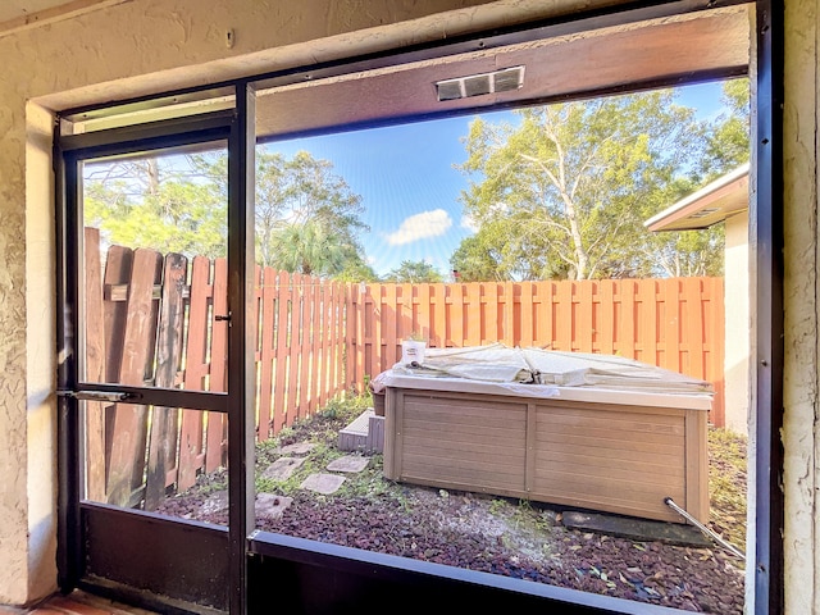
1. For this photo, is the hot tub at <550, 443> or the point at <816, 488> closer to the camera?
The point at <816, 488> is nearer.
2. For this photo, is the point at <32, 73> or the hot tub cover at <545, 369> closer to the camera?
The point at <32, 73> is nearer.
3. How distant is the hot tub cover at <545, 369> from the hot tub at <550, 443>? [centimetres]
Just about 45.9 cm.
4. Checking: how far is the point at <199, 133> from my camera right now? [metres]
Somewhere near 1.546 m.
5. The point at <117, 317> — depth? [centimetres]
Around 189.0 cm.
